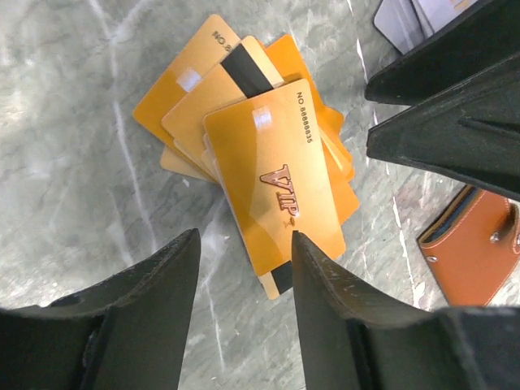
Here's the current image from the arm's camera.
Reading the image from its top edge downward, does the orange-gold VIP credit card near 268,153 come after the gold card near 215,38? yes
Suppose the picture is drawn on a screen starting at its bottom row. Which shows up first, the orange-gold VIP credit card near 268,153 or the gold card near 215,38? the orange-gold VIP credit card
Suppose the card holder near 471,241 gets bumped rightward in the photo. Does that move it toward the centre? no
